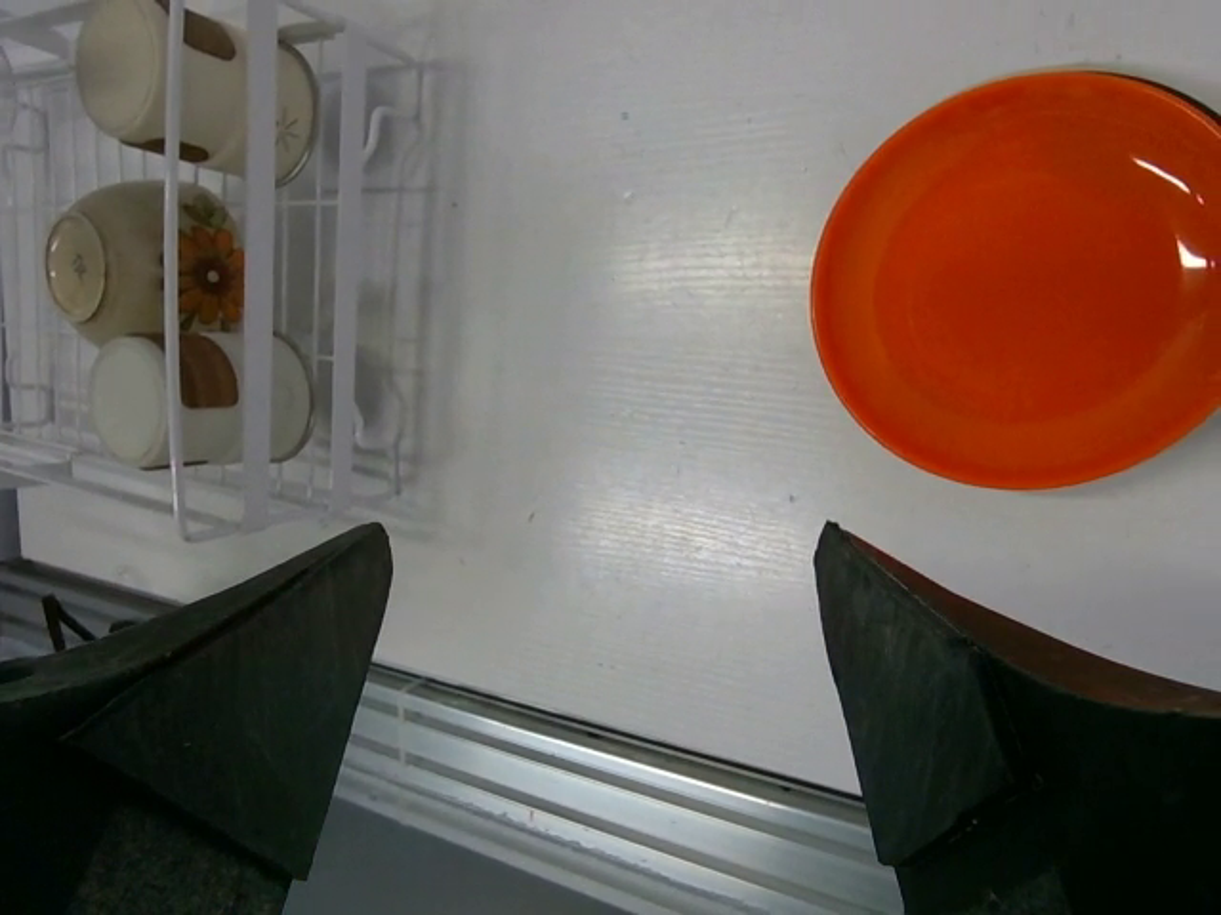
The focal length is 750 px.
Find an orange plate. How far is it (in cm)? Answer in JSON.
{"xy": [1015, 286], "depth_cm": 29.0}
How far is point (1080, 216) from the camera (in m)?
0.277
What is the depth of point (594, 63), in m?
0.375
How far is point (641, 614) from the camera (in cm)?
39.3
